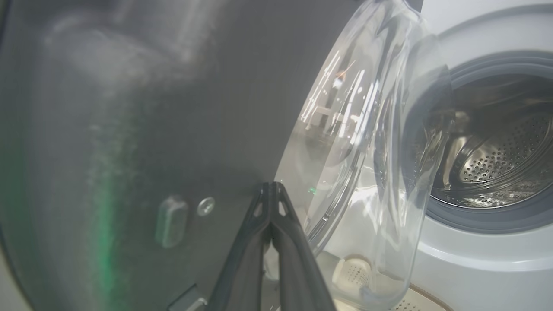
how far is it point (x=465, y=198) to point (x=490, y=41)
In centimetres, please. Approximately 28.8 centimetres.
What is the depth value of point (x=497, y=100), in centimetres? That's 34.6 centimetres.
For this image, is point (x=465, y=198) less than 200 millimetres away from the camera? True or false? False
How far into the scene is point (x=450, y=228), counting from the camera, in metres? 0.429 metres or so.
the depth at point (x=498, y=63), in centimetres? 30.7 centimetres from the camera.
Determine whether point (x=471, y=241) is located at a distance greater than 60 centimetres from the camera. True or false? False
